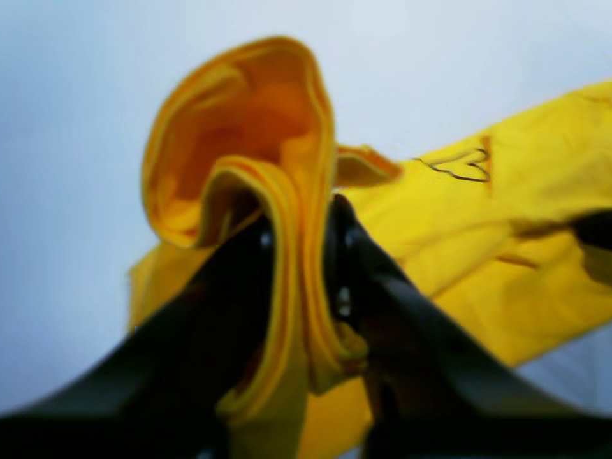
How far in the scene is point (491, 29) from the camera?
1.210ft

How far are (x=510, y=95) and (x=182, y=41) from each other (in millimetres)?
312

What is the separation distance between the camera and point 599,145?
30.8cm

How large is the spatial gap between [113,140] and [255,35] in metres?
0.17

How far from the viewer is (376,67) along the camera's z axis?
0.33 meters

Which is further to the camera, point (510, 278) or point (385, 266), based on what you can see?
point (510, 278)

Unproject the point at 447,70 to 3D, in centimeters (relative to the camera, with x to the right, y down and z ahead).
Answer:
(13.8, -15.5, 33.8)

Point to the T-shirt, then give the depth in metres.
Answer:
(527, 210), 0.276 metres

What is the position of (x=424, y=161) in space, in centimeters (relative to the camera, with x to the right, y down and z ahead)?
(10.0, -5.7, 29.1)

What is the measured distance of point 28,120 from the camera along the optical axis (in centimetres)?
26.5

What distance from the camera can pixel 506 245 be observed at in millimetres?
271

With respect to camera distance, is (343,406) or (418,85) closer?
(343,406)

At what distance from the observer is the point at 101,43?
0.30 m

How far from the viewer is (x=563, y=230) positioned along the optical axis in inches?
11.13

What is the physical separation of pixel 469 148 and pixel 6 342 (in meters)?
0.36

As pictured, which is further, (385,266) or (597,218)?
(597,218)

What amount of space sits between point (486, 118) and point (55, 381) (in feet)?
1.26

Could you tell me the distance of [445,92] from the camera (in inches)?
12.87
